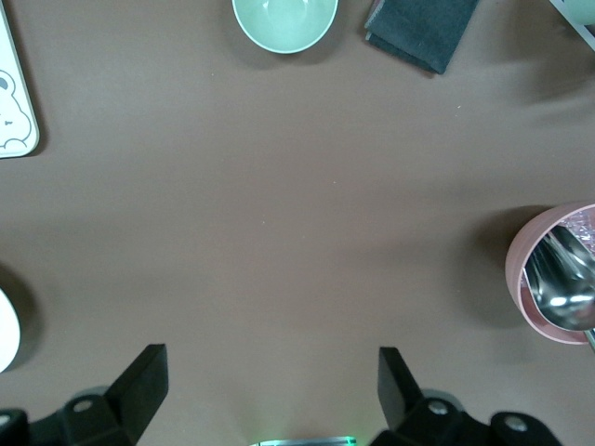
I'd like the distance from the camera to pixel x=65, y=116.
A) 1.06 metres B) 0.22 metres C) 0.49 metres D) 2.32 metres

C

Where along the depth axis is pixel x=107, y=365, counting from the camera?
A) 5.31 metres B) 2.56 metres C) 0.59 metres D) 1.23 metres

C

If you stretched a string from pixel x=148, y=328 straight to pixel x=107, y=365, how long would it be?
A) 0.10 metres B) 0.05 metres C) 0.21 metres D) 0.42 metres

A

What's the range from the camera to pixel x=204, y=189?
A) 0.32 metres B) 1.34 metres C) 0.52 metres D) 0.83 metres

C

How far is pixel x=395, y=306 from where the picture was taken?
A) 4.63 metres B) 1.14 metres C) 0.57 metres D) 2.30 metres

C

